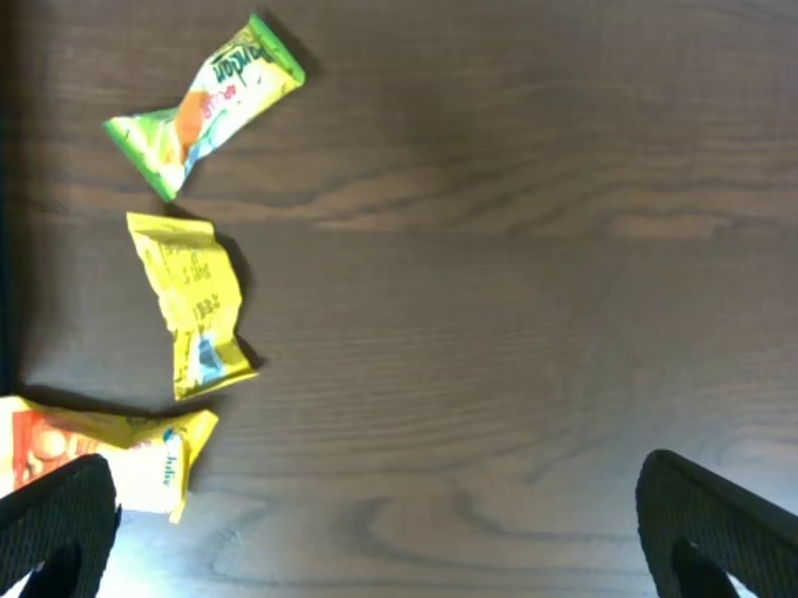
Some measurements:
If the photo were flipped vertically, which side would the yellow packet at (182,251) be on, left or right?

left

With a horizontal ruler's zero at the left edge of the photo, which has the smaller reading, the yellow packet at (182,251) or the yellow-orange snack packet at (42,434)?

the yellow-orange snack packet

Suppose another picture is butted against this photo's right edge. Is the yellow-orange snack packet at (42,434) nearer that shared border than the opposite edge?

no

